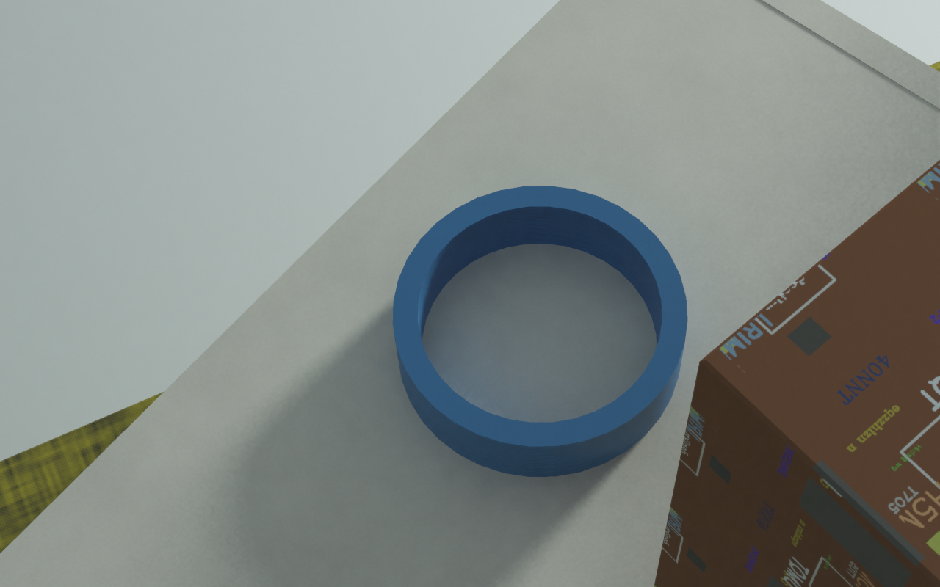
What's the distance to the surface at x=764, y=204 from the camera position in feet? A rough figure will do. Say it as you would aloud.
Two feet
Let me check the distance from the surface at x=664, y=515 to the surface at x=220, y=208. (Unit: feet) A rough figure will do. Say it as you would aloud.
Four feet
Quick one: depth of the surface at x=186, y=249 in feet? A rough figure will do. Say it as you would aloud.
Six feet
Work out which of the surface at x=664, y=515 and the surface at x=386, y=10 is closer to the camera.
The surface at x=664, y=515
